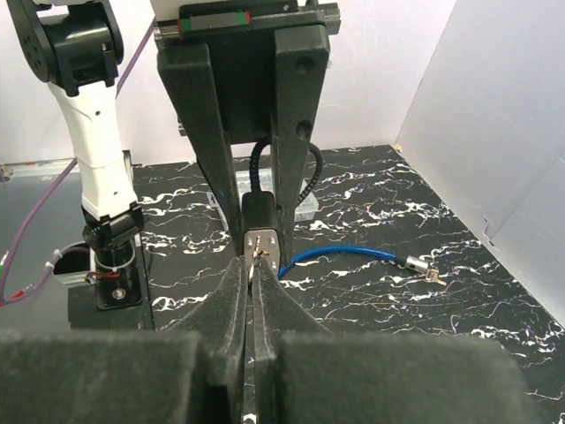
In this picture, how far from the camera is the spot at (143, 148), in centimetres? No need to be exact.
88 centimetres
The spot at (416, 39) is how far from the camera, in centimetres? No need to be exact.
92 centimetres
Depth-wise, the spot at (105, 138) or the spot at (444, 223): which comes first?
The spot at (105, 138)
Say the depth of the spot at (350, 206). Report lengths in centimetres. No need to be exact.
88 centimetres
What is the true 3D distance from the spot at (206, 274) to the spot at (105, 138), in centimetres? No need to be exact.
30 centimetres
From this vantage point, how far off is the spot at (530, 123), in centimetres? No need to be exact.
76 centimetres
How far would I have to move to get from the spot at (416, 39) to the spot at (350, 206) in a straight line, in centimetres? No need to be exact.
43 centimetres
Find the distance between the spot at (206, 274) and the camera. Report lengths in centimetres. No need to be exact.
67 centimetres
